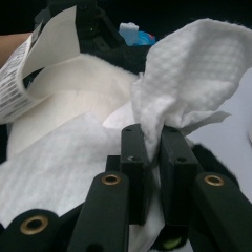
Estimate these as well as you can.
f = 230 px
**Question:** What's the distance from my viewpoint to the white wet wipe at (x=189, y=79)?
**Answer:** 4.3 inches

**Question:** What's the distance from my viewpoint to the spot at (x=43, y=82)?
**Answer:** 7.0 inches

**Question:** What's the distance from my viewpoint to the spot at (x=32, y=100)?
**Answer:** 6.9 inches

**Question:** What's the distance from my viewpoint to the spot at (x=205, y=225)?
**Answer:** 2.6 inches

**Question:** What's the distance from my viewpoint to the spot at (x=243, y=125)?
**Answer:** 16.0 inches

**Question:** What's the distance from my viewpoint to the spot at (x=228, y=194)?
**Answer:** 2.4 inches

